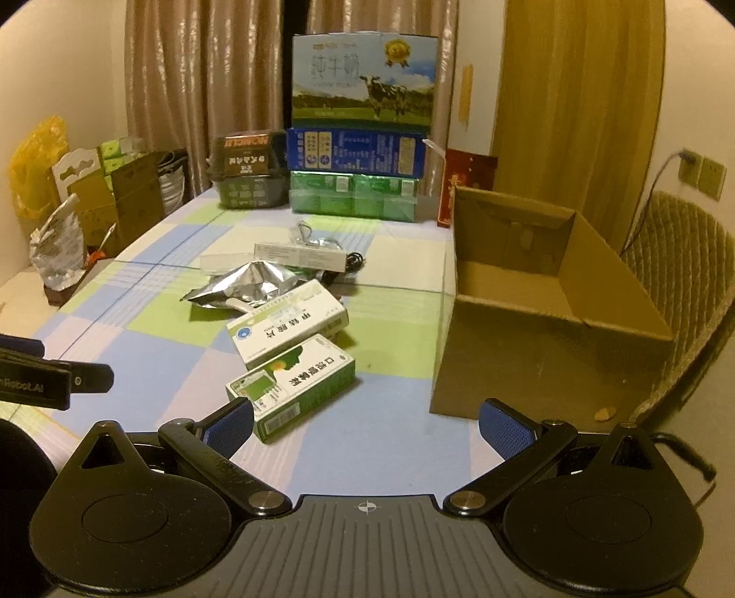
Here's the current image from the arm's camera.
How far away from the viewer does the long white box at 303,255 sit?
=> 43.8cm
what is distance of the white medicine box at 285,329 to the camera
=> 34.8cm
distance camera the open cardboard box at 542,313
=> 22.6cm
how much behind the spot at 545,294 is the spot at 99,130
=> 82.4cm
Estimate the distance from the camera to the spot at 238,424.
=> 10.5cm
By how much does the camera's distance to the spot at 380,243 exceed its distance to the spot at 300,586?
=> 56.1cm
Estimate the distance from the camera to the spot at 552,587.
=> 3.3cm
Give the depth of the spot at 444,50 relative to the camera.
=> 116.1cm
